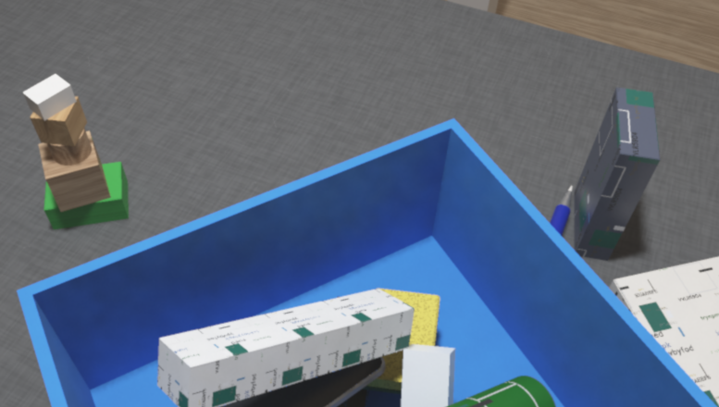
depth of the surface at [110, 314]
Reply in plain English.

I'd say 60.1 cm.

I'd like the distance from the camera to the box located at [279, 349]. Reply in plain English.

Estimated at 49.1 cm.

From the camera's point of view, which is nearer: the surface at [247, 191] or the surface at [607, 197]? Reply in plain English.

The surface at [607, 197] sits closer.

ok so the surface at [533, 96] and the cube located at [61, 126], which one is further away from the camera in this shot
Reply in plain English.

The farther one is the surface at [533, 96].

